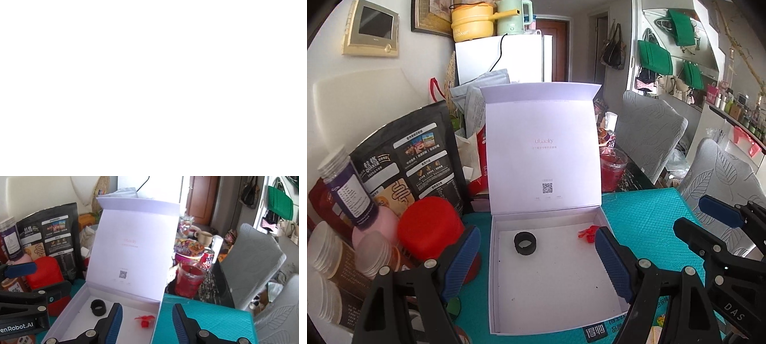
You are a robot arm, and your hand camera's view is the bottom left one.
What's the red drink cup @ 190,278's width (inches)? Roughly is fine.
Somewhere near 3 inches.

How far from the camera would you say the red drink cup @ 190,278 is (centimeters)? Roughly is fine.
Looks like 37 centimeters.

